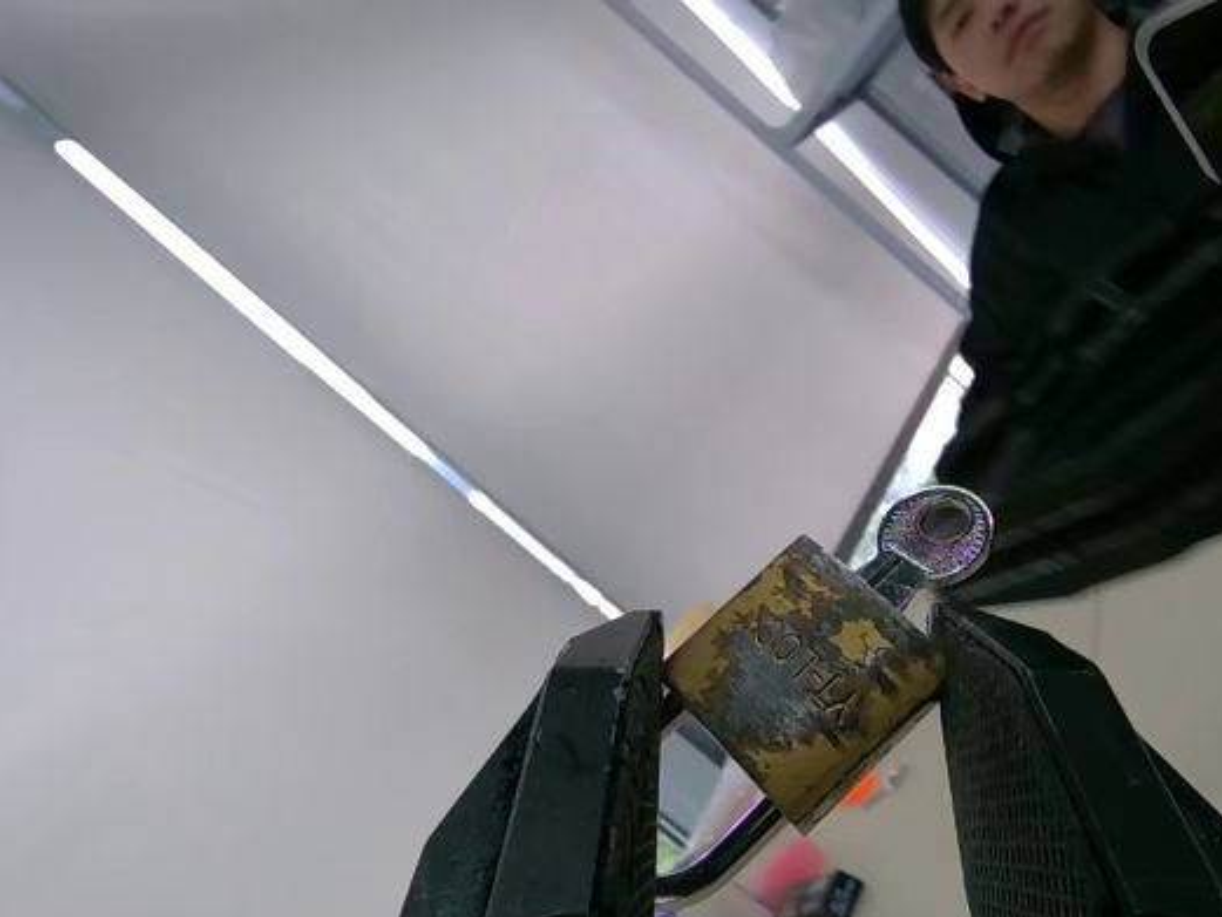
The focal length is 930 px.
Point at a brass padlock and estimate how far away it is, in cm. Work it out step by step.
Pixel: (808, 674)
Opposite edges: (729, 753), (884, 599)
Size in pixels = sqrt((884 - 729)^2 + (753 - 599)^2) = 218 px
Real size ≈ 2.4 cm
Depth = focal length * real size / size in pixels = 930 * 2.4 / 218 = 10.2 cm
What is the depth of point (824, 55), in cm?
131.8
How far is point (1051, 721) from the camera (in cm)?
7.3
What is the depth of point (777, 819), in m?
0.107
